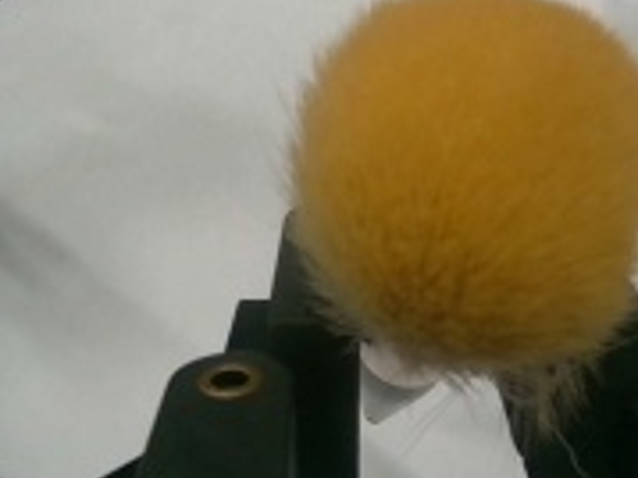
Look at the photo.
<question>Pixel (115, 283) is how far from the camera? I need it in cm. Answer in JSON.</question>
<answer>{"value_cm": 32}</answer>
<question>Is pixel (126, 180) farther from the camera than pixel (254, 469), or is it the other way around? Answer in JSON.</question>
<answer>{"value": "pixel (126, 180)"}</answer>
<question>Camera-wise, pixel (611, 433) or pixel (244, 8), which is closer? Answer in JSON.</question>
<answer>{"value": "pixel (611, 433)"}</answer>
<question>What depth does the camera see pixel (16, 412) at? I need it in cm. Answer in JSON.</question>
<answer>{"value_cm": 30}</answer>
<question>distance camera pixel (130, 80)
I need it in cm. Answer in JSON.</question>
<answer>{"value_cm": 41}</answer>
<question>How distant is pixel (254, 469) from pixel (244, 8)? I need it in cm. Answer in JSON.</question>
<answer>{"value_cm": 39}</answer>
